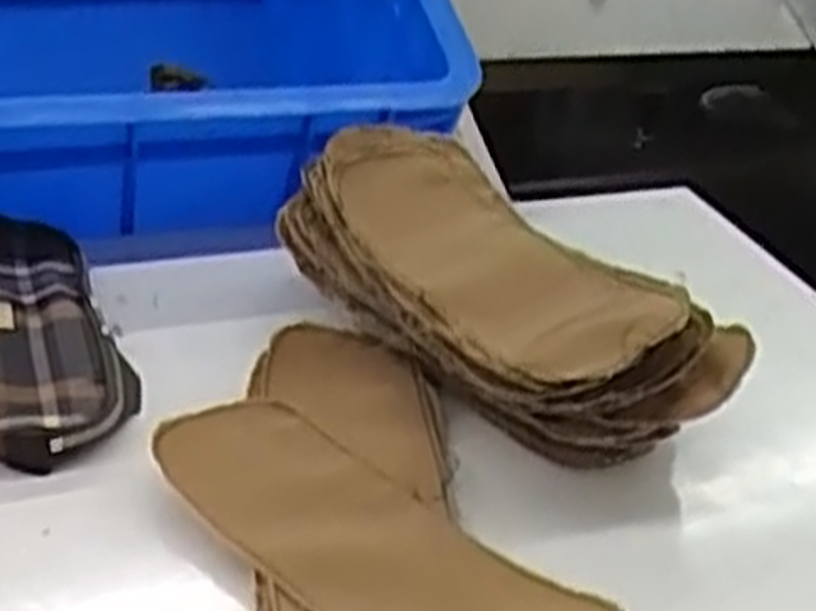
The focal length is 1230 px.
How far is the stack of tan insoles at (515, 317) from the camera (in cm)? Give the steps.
Edges: (308, 164), (700, 417)
Real span ≈ 20.2 cm
Span in pixels = sqrt((700 - 308)^2 + (417 - 164)^2) = 467 px
Distance from the camera = focal length * real span / span in pixels = 1230 * 20.2 / 467 = 53.2 cm
